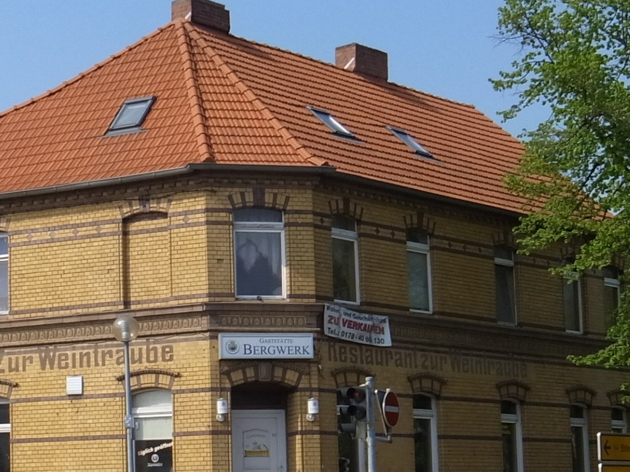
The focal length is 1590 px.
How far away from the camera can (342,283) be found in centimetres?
2907

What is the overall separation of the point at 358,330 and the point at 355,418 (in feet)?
17.6

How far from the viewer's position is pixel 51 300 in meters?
28.8

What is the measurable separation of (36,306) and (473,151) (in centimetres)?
1215

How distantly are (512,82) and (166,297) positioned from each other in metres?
7.26

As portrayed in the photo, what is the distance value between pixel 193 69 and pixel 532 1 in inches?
264

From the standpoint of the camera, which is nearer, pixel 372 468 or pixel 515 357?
pixel 372 468

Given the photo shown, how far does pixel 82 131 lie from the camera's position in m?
30.3

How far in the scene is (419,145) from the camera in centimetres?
3448

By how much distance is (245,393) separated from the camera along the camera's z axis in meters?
27.9

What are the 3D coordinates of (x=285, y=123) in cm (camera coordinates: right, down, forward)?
(-56, -208, 2966)

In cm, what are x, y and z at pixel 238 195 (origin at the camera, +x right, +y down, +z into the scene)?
(-134, -71, 2782)

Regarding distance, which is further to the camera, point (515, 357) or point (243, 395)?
point (515, 357)

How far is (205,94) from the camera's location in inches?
1192

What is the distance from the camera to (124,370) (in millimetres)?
26554

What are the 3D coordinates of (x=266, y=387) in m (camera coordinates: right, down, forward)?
(-0.86, 2.68, 27.89)

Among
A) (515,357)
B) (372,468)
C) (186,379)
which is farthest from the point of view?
(515,357)

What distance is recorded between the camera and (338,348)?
28.3m

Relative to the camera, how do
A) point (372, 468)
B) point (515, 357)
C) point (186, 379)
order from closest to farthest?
point (372, 468), point (186, 379), point (515, 357)

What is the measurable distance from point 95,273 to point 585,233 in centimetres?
941

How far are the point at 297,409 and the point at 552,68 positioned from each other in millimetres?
7267

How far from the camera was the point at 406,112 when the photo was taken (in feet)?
122

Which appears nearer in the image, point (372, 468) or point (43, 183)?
point (372, 468)
